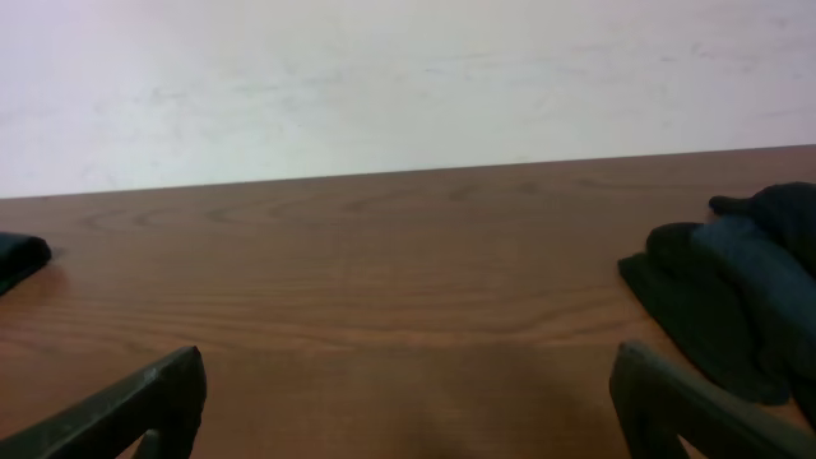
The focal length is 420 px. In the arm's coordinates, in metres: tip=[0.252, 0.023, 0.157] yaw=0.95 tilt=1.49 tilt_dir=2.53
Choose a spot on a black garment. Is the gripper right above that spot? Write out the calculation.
Black garment: at (690, 297)
Where the gripper would land: below the image
Error right in the image ≈ 0.201 m
Error up in the image ≈ 0.184 m
Image right, in the arm's axes = (cos(yaw), sin(yaw)) = (cos(0.95), sin(0.95)) = (0.582, 0.813)
Image up, in the arm's axes = (-sin(yaw), cos(yaw)) = (-0.813, 0.582)
Move = error right × image right + error up × image up = 0.201 × (0.582, 0.813) + 0.184 × (-0.813, 0.582) = (-0.033, 0.271) m
Goal = tip + move = (0.252, 0.023) + (-0.033, 0.271) = (0.219, 0.294) m
Length of the move = √((-0.033)² + 0.271²) = 0.273 m
Lined up (within 0.02 m)? 0.273 ≥ 0.02, so no
